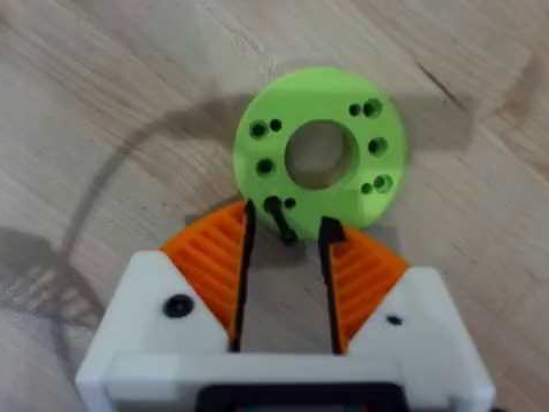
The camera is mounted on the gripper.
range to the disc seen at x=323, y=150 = 22.4cm.
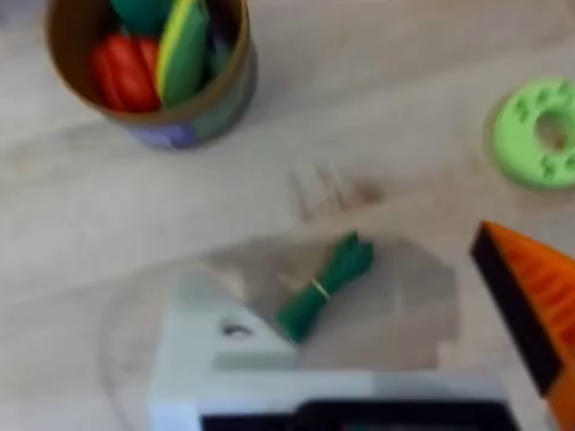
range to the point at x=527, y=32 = 39.0cm.
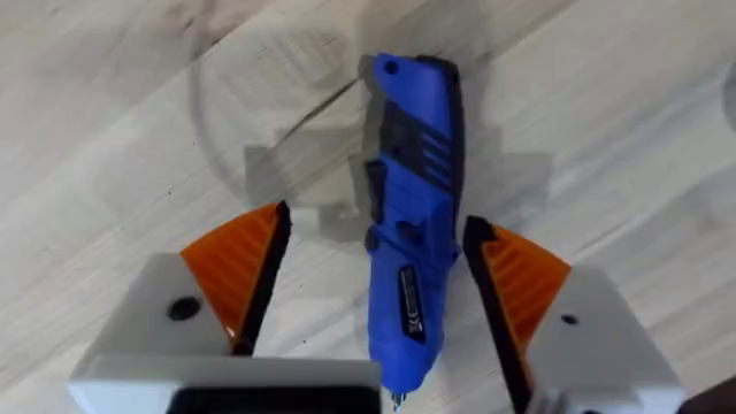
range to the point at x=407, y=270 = 23.0cm.
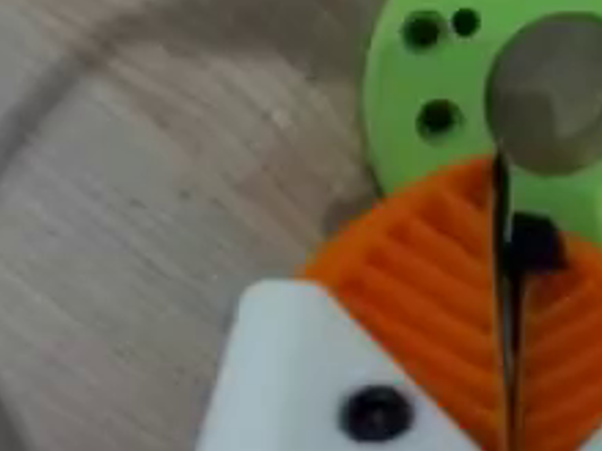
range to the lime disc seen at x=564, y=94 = 22.3cm.
